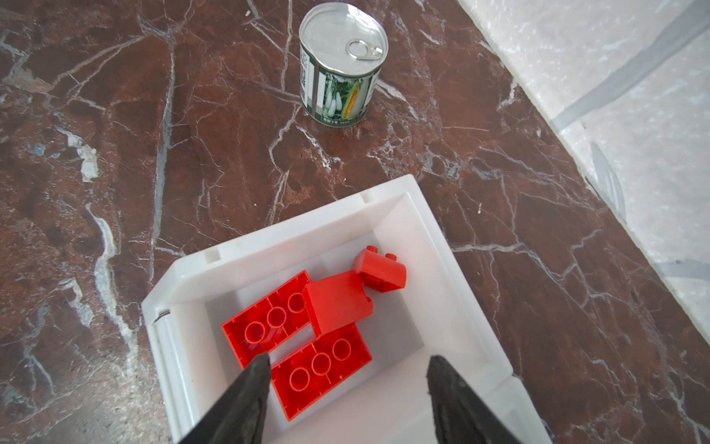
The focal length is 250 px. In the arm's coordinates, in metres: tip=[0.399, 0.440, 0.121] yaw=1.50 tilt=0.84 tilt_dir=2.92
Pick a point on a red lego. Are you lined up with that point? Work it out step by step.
Red lego: at (324, 363)
Where the gripper would land if lowered vertically: (322, 346)
Offset right in the image ≈ 0.002 m
Offset up in the image ≈ -0.009 m
Image right, in the arm's axes = (cos(yaw), sin(yaw)) = (cos(1.50), sin(1.50)) = (0.071, 0.997)
Image up, in the arm's axes = (-sin(yaw), cos(yaw)) = (-0.997, 0.071)
Move = offset right * image right + offset up * image up = 0.002 * (0.071, 0.997) + (-0.009) * (-0.997, 0.071) = (0.009, 0.001) m
Goal = tip + move = (0.399, 0.440) + (0.009, 0.001) = (0.408, 0.441) m
Length of the move = sqrt(0.009^2 + 0.001^2) = 0.009 m
Lined up (within 0.02 m)? 0.009 < 0.02, so yes
